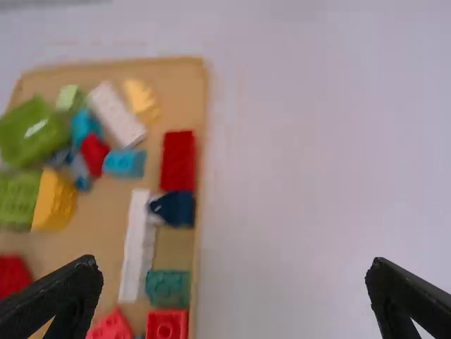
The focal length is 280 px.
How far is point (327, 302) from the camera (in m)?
0.244
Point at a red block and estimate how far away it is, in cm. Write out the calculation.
Location: (168, 324)
Edges: (146, 324), (187, 324)
Apparent span = 187 - 146 = 41 px
True span ≈ 3.4 cm
Depth = focal length × true span / apparent span = 280 × 3.4 / 41 = 23.2 cm
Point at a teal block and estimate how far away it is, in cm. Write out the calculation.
Location: (168, 287)
Edges: (145, 288), (189, 289)
Apparent span = √((189 - 145)² + (289 - 288)²) = 44 px
True span ≈ 3.8 cm
Depth = focal length × true span / apparent span = 280 × 3.8 / 44 = 24.2 cm
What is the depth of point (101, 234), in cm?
28.4
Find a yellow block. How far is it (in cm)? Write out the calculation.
Location: (55, 207)
Edges: (51, 230), (61, 177)
Apparent span = √((61 - 51)² + (230 - 177)²) = 54 px
True span ≈ 5.4 cm
Depth = focal length × true span / apparent span = 280 × 5.4 / 54 = 28.0 cm
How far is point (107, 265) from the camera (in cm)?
27.4
